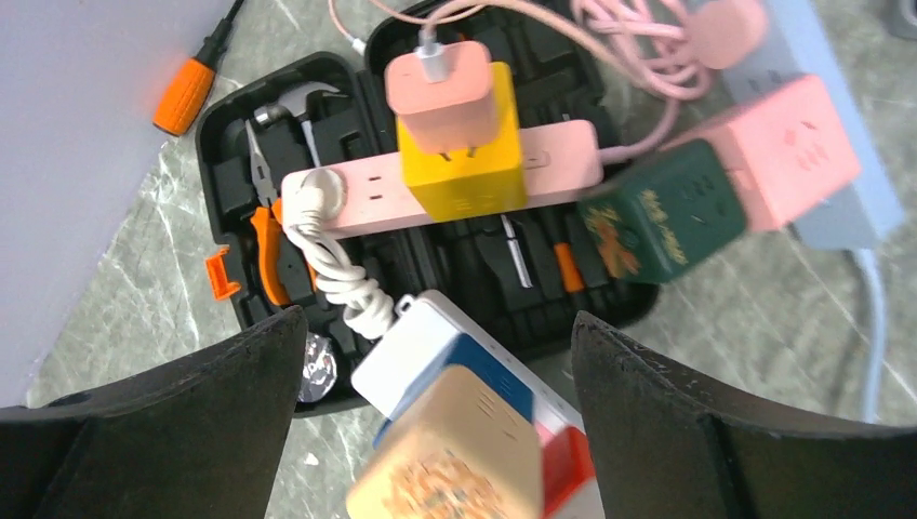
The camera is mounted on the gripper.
Taken left-right from the claw, the yellow cube @ x=466, y=186 is located 1.0 centimeters right.
Right now, the black tool case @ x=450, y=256 is 18.1 centimeters from the gripper tips.
